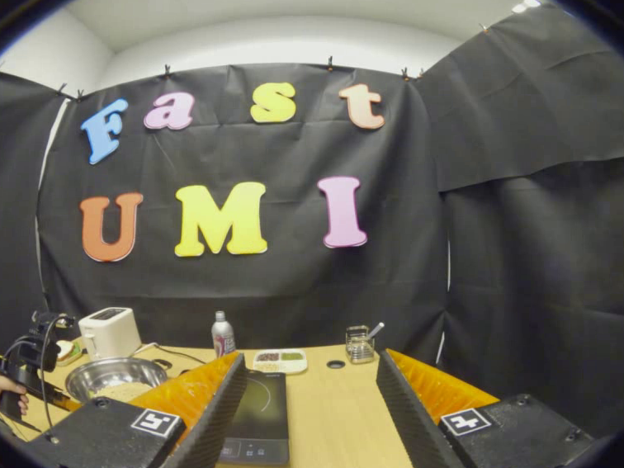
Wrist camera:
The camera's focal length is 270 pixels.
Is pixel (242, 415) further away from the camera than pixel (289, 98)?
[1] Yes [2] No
2
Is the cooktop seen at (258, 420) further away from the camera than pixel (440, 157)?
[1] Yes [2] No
2
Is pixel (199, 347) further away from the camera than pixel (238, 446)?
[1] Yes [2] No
1
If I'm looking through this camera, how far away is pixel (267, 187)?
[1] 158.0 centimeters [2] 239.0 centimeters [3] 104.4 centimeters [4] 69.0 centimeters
3
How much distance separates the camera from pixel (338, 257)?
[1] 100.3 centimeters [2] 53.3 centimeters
1
